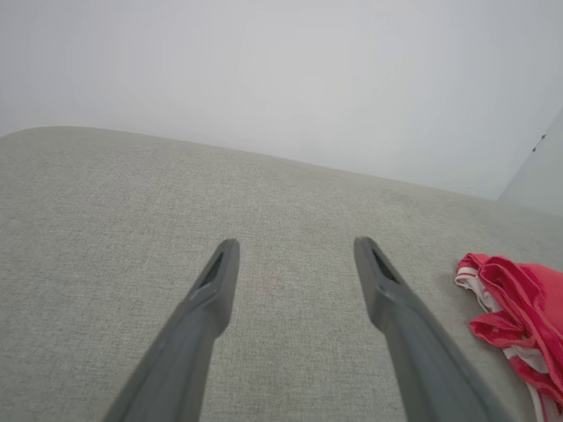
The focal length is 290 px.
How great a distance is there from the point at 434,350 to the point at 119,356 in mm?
188

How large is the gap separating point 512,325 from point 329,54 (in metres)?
0.521

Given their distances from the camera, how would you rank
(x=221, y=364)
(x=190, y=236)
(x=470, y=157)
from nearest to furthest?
(x=221, y=364) → (x=190, y=236) → (x=470, y=157)

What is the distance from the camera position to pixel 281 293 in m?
0.237

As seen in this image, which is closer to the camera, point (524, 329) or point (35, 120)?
point (524, 329)

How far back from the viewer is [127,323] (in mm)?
198

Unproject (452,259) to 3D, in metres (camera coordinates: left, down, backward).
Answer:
(-0.188, 0.054, -0.309)

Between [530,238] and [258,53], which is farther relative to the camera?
[258,53]

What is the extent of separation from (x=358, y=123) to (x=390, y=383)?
539 millimetres

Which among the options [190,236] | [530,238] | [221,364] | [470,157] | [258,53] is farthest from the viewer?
[470,157]

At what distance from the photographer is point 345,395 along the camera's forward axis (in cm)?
18.7

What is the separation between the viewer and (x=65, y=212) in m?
0.273

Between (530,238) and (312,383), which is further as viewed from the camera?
(530,238)

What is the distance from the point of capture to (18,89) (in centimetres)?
56.3

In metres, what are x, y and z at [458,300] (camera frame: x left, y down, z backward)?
(-0.166, 0.084, -0.262)

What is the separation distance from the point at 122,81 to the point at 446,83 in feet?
2.151

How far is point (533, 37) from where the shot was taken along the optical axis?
53.1 centimetres

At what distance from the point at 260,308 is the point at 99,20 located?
0.580 meters

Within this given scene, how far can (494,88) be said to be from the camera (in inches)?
23.27

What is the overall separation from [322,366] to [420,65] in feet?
1.959

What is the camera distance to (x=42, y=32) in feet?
1.669

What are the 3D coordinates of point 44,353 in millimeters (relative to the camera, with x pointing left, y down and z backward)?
(140, 84, -176)

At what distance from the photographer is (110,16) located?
0.500 metres
